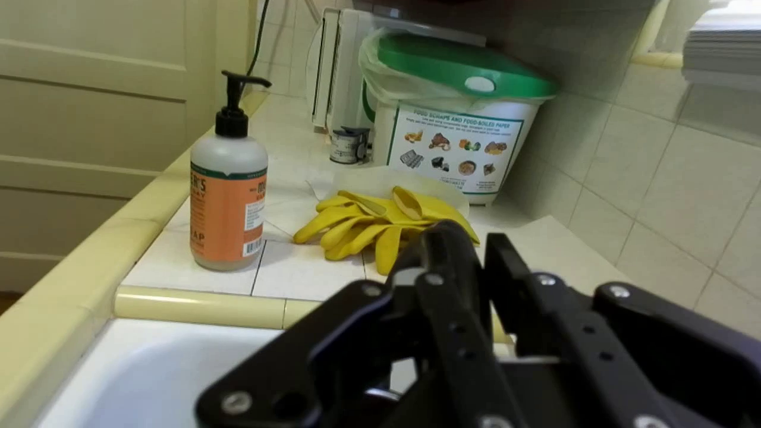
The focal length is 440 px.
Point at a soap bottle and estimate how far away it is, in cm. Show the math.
Position in the image: (228, 156)
Opposite edges: (224, 270), (232, 73)
Apparent size = √((232 - 224)² + (270 - 73)²) = 197 px
Actual size ≈ 17.6 cm
Distance = focal length × actual size / apparent size = 440 × 17.6 / 197 = 39.3 cm
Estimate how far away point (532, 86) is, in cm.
60.9
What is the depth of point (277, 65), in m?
1.304
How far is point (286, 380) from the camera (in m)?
0.087
